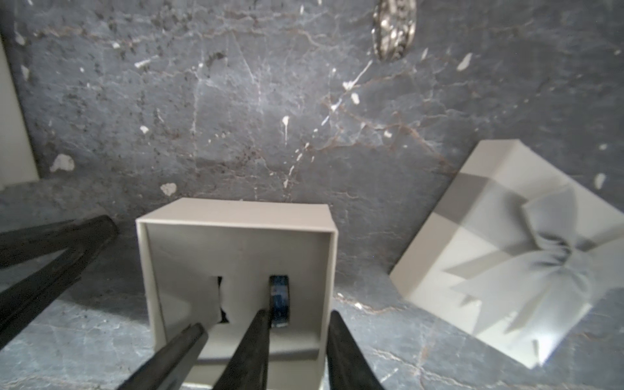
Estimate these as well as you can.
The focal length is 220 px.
(1) Does shifting the gripper rightward move it away from the grey bow at x=542, y=285? Return a boolean.
Solution: False
(2) Would the gripper's fingertips need to travel more than 0.2m in a straight line to reach the box at x=503, y=168? Return a boolean.
Solution: False
(3) Tell me whether the box at x=503, y=168 needs to go down or up in the image to reach the grey bow at x=542, y=285.
Solution: Down.
